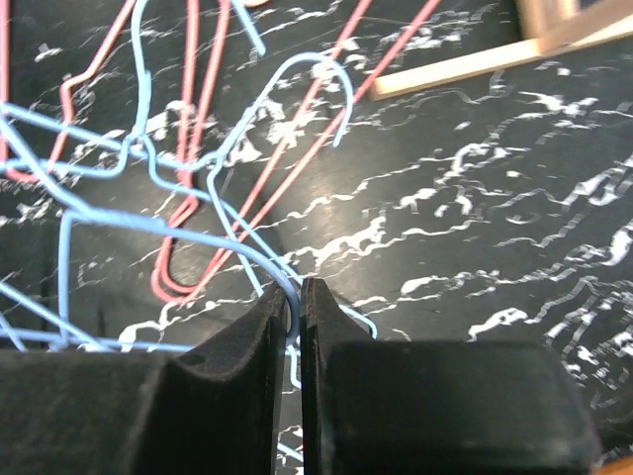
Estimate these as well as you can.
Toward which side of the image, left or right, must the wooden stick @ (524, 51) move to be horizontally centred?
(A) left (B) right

(A) left

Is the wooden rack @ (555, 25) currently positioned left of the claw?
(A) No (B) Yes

(A) No

